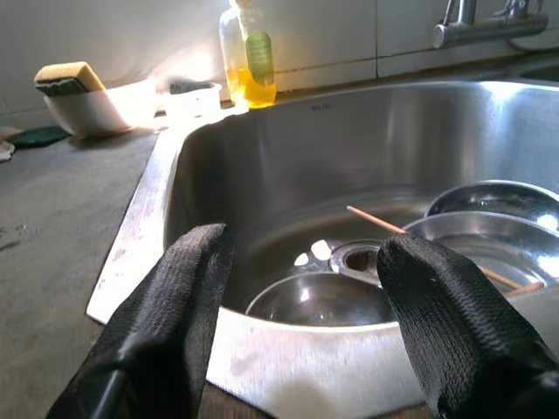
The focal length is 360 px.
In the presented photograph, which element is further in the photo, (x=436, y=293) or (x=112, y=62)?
(x=112, y=62)

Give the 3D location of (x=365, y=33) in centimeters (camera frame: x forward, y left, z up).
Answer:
(56.1, -13.2, 27.8)

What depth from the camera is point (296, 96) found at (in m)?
0.544

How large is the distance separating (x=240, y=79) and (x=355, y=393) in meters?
0.463

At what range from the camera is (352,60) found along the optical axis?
574 millimetres

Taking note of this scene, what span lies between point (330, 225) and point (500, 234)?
0.751 feet

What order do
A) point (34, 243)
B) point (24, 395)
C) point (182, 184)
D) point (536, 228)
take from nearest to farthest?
point (24, 395), point (34, 243), point (182, 184), point (536, 228)

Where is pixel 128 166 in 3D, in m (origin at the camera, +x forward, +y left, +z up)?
(0.329, 0.142, 0.040)

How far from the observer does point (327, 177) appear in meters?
0.567

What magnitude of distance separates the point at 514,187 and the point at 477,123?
0.106 m

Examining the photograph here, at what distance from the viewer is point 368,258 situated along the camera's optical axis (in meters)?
0.504

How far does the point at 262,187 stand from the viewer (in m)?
0.528

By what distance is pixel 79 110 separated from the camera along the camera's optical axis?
420 mm

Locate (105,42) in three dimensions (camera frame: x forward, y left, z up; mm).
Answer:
(501, 250, 236)

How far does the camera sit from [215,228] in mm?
99

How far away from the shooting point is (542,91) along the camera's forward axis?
42.1 centimetres

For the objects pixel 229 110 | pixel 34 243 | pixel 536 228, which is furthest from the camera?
pixel 229 110

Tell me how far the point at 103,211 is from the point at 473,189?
1.397ft

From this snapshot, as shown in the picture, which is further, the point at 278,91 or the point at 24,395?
the point at 278,91

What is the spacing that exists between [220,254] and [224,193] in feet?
1.224

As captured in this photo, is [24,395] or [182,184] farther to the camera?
[182,184]

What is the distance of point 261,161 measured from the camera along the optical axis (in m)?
0.522

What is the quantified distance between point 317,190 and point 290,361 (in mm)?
468
